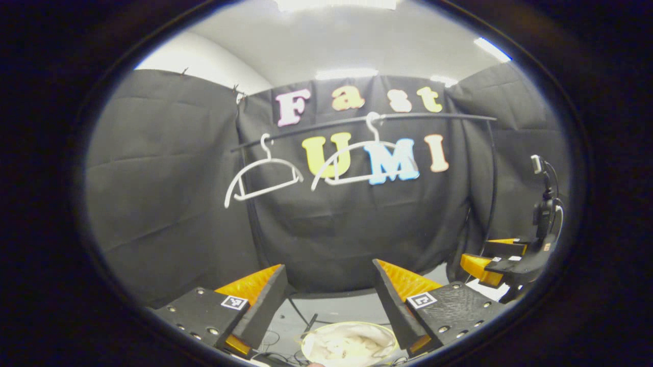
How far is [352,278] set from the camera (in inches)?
46.33

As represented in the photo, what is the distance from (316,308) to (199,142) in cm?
169.8

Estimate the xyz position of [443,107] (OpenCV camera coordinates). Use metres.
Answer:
(1.031, -0.790, 0.977)

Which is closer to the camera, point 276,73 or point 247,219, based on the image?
point 247,219

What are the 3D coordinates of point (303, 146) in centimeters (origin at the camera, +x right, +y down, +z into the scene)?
(-16.0, -33.5, 115.0)

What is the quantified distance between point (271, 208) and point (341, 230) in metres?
0.543

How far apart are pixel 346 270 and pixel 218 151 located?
4.681 ft

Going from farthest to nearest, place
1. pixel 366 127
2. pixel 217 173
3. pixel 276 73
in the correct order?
pixel 276 73
pixel 366 127
pixel 217 173

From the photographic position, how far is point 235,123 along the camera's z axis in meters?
1.133

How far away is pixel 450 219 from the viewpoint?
1.060 m

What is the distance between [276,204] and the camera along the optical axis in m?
1.149

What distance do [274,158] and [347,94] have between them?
0.812m

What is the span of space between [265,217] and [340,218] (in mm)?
565

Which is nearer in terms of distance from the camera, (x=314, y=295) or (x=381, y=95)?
(x=381, y=95)

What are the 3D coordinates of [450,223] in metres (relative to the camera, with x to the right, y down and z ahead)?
(1.068, 0.353, 1.065)

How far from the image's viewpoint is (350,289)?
1207 mm

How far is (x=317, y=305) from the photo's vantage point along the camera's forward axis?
1.065 m

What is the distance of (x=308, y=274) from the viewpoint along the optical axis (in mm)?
1187

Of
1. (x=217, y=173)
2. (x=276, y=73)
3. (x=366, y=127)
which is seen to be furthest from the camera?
(x=276, y=73)

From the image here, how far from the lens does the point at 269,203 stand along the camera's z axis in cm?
115.2

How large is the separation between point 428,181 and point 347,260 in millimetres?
932

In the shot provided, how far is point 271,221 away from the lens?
45.65 inches

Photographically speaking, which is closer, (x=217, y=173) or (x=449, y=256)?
(x=217, y=173)
